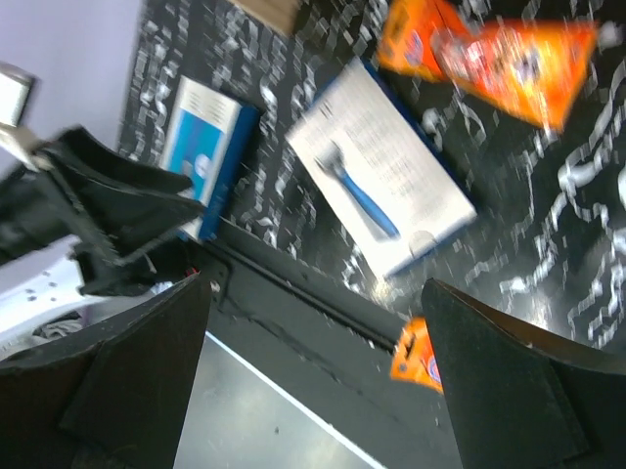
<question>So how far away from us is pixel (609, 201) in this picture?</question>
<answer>~0.298 m</answer>
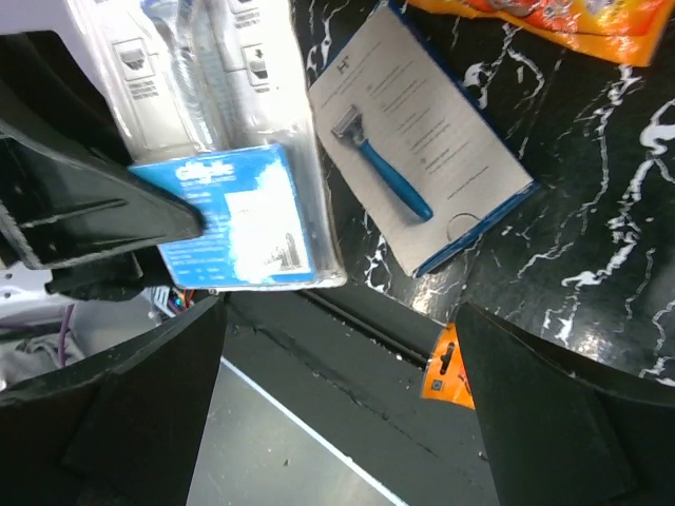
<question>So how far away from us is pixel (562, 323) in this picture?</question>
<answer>~0.291 m</answer>
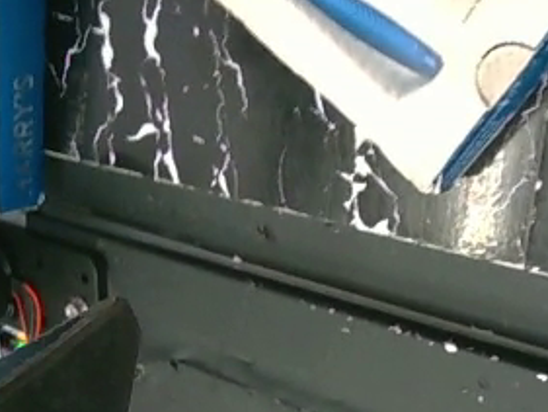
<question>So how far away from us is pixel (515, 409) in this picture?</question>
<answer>~0.327 m</answer>
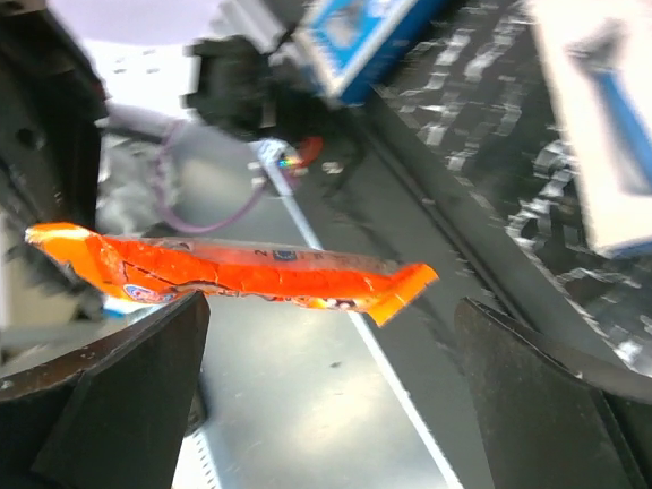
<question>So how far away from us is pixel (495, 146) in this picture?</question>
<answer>~0.362 m</answer>
